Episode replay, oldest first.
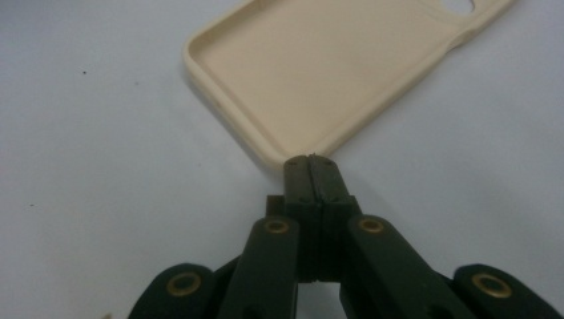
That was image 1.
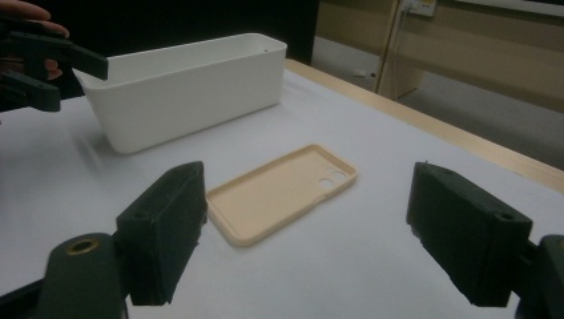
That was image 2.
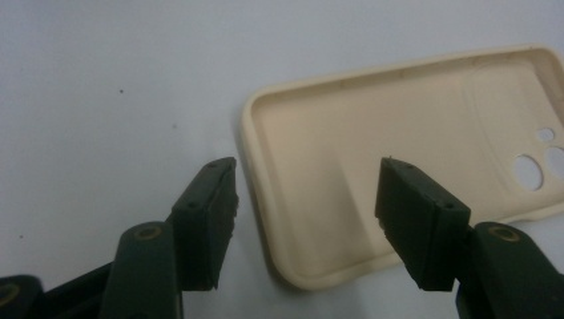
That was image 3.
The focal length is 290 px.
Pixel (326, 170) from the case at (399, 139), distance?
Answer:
roughly 3.8cm
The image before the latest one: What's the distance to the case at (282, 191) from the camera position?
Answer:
That's 31.8cm.
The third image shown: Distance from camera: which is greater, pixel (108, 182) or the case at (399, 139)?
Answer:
The case at (399, 139) is further.
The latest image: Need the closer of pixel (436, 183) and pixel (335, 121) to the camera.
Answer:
Pixel (436, 183).
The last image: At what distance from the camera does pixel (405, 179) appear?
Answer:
It's about 7.9cm away.
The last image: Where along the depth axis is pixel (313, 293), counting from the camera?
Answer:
The depth is 10.7cm.
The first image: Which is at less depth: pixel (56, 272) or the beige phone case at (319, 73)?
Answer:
Pixel (56, 272) is closer.
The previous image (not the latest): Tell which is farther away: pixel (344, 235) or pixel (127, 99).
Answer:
The farther one is pixel (127, 99).
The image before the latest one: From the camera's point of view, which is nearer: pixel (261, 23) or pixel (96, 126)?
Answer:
It looks like pixel (96, 126) is nearer.
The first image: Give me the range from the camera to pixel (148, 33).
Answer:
About 14.1cm.
